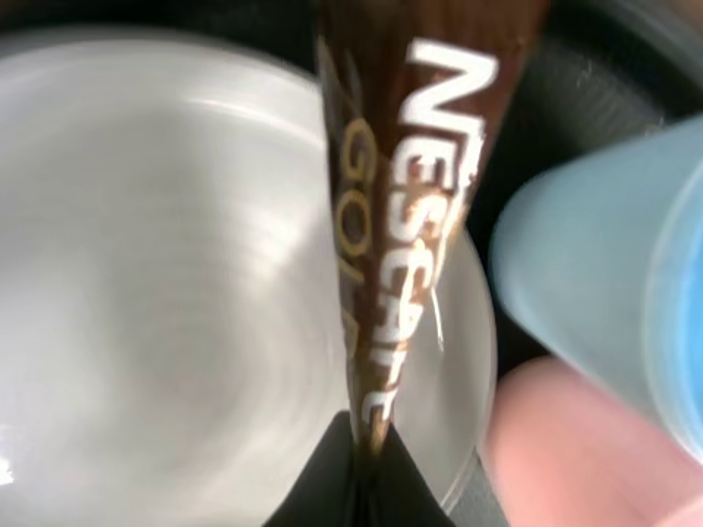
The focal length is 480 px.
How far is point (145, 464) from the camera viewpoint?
0.556ft

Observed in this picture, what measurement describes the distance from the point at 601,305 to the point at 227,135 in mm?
114

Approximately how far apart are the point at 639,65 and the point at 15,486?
0.847 feet

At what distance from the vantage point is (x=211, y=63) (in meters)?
0.134

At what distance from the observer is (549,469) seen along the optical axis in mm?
141

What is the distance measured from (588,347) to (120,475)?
158 mm

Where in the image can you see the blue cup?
(687, 278)

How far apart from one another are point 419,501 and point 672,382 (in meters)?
0.064

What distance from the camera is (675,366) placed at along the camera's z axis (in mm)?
91

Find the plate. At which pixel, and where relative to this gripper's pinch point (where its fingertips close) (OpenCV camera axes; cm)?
[114, 293], offset (-7.9, -2.5, 6.2)

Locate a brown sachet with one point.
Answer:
(393, 220)

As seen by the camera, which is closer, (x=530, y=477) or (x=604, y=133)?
(x=530, y=477)

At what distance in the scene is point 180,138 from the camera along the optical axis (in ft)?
0.476

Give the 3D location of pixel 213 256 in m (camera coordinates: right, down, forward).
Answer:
(-0.046, -0.002, 0.160)

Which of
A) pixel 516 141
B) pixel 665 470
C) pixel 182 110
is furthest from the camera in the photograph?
pixel 516 141

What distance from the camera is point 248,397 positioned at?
173 millimetres

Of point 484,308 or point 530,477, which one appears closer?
point 530,477

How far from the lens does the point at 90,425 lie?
0.163 metres

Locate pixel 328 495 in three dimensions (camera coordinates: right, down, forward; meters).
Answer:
(-0.003, 0.030, 0.062)

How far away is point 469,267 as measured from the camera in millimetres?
166
